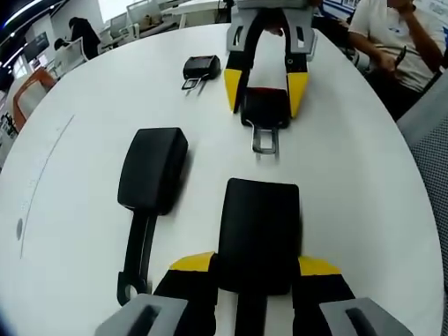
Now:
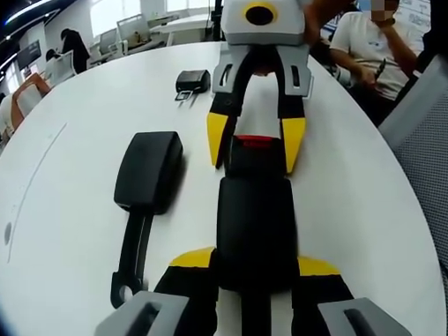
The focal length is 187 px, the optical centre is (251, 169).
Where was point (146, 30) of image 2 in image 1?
[158, 12]
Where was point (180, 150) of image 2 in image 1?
[184, 146]
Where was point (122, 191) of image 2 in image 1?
[125, 192]
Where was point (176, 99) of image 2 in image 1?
[183, 87]
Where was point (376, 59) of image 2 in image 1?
[396, 46]
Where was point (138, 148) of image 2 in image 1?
[140, 146]
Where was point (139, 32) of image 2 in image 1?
[150, 15]
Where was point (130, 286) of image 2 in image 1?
[134, 285]
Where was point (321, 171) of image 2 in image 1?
[334, 171]
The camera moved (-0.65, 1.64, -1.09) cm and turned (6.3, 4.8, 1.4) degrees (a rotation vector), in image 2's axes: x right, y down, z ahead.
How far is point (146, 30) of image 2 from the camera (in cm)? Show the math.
In image 1: (158, 12)
Lens distortion: too large to triangulate
Depth by eye ≈ 167.7 cm
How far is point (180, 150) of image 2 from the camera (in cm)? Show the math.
In image 1: (184, 146)
Lens distortion: small
Without the rotation = (184, 146) rotated by (-6.3, -4.8, -1.4) degrees = (166, 168)
Parallax in y = 168 − 150 = 18 px
Pixels from centre = 168 − 169 = -1 px
Depth = (focal length × move down − pixels from centre × move ahead) / parallax = (187 × 1.64 − (-1) × (-1.09)) / 18 = (306.68 − 1.09) / 18 = 305.59 / 18 = 17.0 cm
